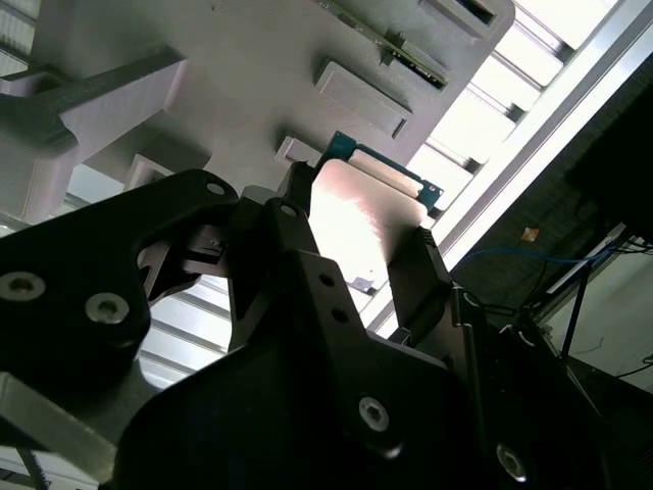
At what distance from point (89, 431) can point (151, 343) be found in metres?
0.314

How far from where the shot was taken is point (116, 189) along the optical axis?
26.8 centimetres

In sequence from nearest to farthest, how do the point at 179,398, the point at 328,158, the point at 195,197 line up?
the point at 179,398
the point at 195,197
the point at 328,158

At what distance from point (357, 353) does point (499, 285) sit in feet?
4.305

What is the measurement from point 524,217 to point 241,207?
118.4 centimetres

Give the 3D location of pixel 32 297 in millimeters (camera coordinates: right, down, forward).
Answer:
(-45, 8, 61)

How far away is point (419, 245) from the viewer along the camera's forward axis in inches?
5.81

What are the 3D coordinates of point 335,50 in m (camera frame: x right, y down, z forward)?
(0.005, -0.105, 0.219)

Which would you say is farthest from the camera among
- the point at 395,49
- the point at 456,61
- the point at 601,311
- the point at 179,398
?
the point at 601,311

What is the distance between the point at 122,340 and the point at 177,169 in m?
0.175

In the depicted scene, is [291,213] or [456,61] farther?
[456,61]

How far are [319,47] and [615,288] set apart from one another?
1263mm

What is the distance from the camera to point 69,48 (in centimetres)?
21.9

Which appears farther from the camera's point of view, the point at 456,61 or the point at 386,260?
the point at 456,61

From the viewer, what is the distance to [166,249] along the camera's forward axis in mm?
97

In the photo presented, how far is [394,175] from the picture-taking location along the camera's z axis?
151 millimetres

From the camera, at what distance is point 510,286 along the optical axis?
49.80 inches

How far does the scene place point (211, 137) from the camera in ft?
0.800

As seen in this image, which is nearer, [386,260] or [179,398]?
[179,398]

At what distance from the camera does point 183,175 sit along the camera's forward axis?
10.8 centimetres

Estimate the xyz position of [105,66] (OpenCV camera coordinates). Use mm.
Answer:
(-123, -99, 224)

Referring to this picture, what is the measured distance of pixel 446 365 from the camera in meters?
0.096

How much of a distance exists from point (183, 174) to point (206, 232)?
0.68 inches
